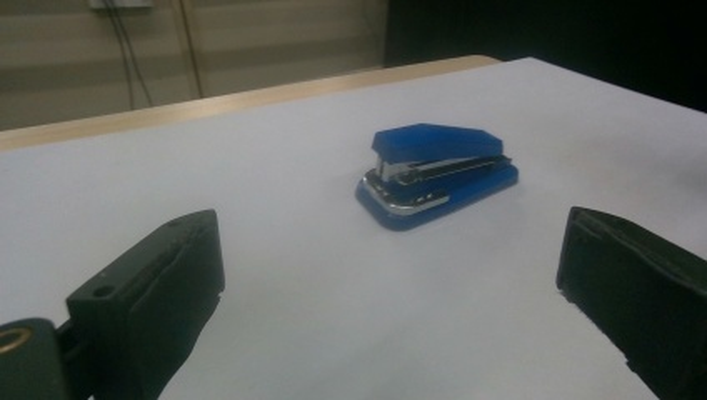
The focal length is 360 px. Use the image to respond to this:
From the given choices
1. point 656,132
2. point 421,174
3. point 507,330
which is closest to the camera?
point 507,330

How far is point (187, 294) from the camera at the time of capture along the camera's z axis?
0.241 ft

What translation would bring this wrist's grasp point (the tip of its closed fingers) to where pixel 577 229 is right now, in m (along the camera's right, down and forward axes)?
(0.042, -0.001, -0.030)

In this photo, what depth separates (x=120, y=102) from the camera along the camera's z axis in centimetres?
123.4

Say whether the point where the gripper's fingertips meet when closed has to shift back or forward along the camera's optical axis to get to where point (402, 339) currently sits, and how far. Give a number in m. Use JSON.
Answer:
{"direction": "forward", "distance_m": 0.071}

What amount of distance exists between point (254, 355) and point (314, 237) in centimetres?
8.6

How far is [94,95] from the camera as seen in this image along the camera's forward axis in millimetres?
1178

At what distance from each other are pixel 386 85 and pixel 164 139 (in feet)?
0.861

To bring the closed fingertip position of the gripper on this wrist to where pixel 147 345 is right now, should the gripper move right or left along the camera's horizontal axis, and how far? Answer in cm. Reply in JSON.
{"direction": "left", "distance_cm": 4.5}

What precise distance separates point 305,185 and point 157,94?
4.212ft

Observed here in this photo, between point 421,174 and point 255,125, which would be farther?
point 255,125

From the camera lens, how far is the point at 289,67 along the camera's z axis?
155.9cm

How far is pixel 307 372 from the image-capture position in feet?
0.552

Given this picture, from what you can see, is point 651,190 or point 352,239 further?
point 651,190

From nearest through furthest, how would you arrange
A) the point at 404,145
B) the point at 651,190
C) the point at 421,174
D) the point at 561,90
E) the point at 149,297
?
1. the point at 149,297
2. the point at 404,145
3. the point at 421,174
4. the point at 651,190
5. the point at 561,90

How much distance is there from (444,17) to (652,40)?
604 mm

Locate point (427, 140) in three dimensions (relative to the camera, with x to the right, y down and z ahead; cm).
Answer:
(4.9, -3.9, 23.9)

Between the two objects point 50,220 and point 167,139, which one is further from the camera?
point 167,139

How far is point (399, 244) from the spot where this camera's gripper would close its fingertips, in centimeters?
12.8

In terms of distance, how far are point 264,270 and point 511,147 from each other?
26.2 cm

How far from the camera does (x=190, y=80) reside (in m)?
1.364

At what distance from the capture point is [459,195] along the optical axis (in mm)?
266

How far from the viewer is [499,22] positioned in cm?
92.2

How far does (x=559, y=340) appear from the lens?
0.617 ft

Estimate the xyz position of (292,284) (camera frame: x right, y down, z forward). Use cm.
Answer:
(-3.5, 4.8, 20.8)

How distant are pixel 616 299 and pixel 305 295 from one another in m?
0.155

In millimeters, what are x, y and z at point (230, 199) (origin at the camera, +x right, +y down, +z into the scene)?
(-90, -1, 266)
